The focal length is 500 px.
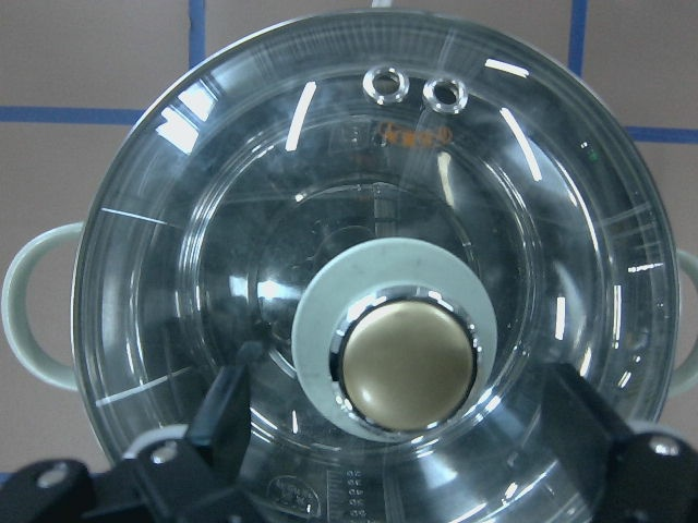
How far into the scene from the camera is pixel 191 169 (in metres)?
0.185

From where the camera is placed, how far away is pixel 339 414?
132mm

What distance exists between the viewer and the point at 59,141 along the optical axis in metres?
0.310

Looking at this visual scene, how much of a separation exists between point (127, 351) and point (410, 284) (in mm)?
116

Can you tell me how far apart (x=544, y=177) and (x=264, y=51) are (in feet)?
0.363

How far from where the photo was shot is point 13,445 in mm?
311

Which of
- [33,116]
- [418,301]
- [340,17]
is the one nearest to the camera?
[418,301]

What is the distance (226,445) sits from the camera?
0.118 metres

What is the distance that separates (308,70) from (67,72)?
0.213 metres

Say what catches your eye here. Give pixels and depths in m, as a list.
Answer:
- lid knob (409, 365): 0.125 m

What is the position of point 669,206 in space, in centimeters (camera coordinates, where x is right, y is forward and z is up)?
(21.2, 33.8, 3.6)

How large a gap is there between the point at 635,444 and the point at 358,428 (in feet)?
0.211

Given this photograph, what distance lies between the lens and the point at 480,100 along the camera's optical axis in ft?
0.591

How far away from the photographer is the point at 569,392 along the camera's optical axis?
0.127m

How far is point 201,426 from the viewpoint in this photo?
0.112 meters

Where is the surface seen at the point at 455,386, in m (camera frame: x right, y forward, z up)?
(0.025, 0.124, -0.031)

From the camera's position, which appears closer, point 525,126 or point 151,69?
point 525,126

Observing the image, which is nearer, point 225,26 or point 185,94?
point 185,94
